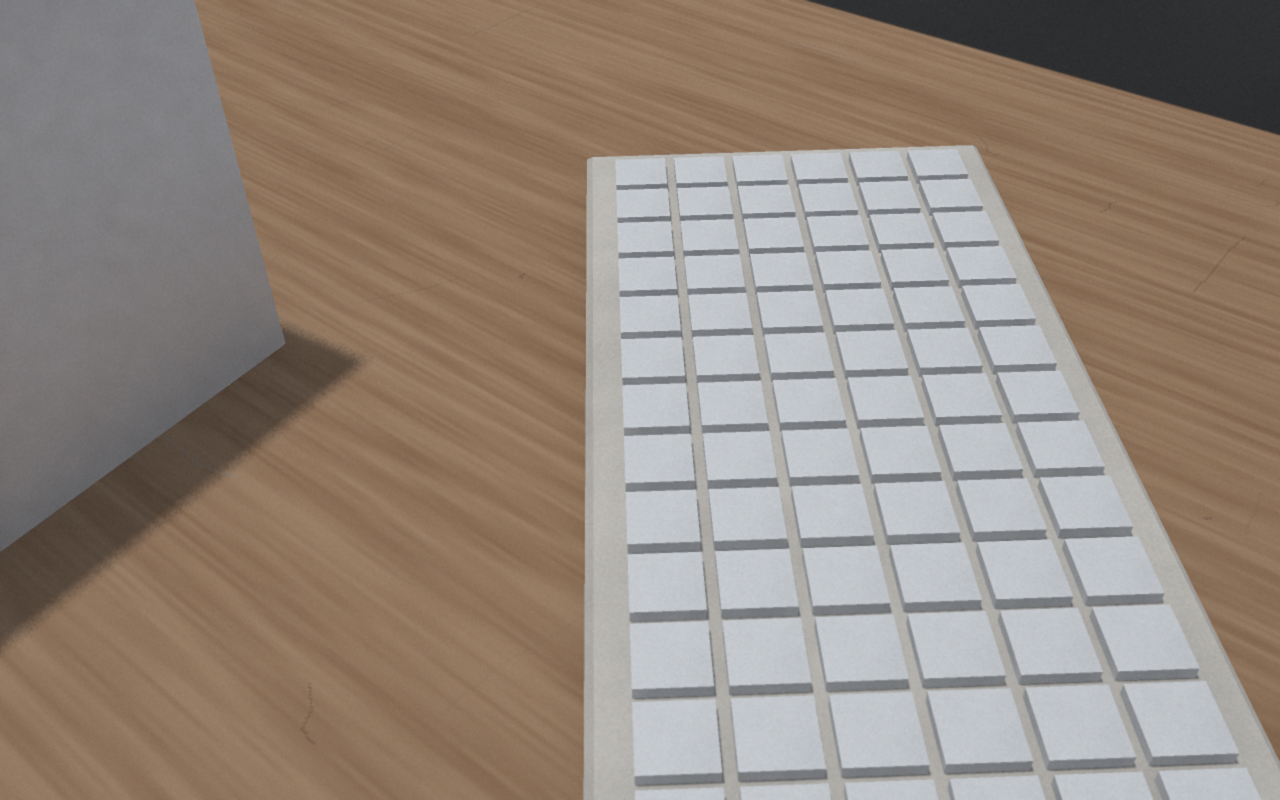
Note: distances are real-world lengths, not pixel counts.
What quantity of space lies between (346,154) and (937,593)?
0.908ft

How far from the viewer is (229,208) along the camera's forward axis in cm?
31.2

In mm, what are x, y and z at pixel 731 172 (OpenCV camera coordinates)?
(30, -73, 389)

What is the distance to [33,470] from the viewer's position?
11.32 inches

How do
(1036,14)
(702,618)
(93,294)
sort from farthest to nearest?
(1036,14)
(93,294)
(702,618)

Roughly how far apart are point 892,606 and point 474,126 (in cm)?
26.6

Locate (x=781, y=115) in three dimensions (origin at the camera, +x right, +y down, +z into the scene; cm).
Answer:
(5.3, -10.6, 44.7)

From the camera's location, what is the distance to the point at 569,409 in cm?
32.3

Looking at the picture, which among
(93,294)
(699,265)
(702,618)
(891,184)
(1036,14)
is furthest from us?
(1036,14)

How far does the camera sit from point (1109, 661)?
23.9cm

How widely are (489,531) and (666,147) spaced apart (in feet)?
0.629

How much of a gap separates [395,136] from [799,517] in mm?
245

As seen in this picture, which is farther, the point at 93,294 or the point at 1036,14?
the point at 1036,14

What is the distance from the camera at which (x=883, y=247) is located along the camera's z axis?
0.351 metres

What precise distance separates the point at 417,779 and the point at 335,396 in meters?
0.124

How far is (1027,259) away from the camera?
34.8 centimetres

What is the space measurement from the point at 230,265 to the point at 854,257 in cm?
17.2

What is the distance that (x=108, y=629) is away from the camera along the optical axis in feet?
0.882

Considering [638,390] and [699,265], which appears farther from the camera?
[699,265]

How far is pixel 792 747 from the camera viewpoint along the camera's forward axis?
0.223m

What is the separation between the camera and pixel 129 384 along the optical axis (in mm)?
303

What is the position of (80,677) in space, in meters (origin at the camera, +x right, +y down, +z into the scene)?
(-0.120, 0.060, 0.259)

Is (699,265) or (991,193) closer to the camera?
(699,265)
